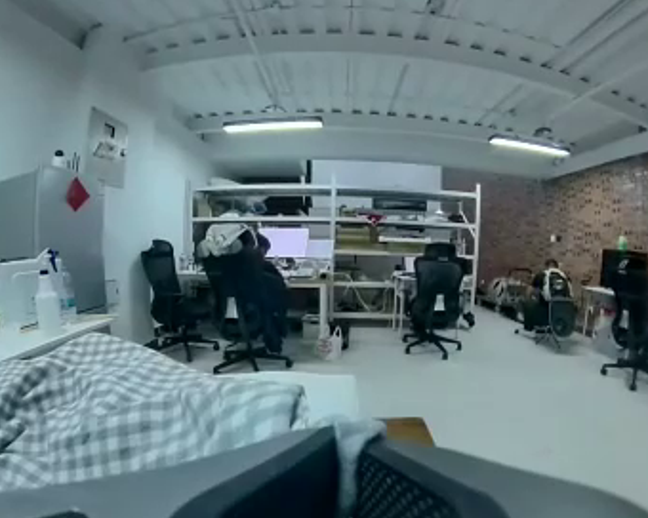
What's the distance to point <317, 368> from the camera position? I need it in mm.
2351 mm

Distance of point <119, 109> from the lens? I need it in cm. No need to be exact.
209 cm

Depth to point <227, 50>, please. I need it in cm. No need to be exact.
221 cm

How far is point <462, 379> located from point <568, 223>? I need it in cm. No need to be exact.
343 cm

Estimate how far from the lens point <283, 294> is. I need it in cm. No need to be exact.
216 cm

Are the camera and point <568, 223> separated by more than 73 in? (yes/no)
yes

